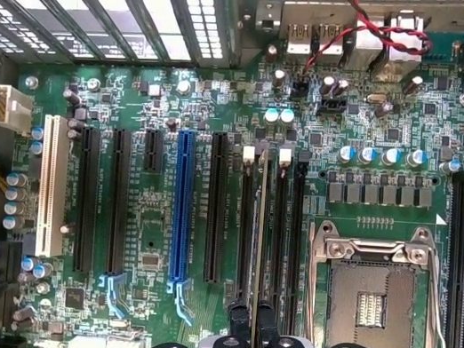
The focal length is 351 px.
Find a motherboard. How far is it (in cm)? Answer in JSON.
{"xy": [152, 231], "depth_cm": 21.9}
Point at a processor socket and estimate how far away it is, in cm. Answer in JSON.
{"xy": [374, 302], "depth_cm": 20.6}
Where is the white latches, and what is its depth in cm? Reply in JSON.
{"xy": [248, 152], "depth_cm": 19.7}
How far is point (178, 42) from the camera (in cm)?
19.2
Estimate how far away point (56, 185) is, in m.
0.210
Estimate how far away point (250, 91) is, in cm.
21.6
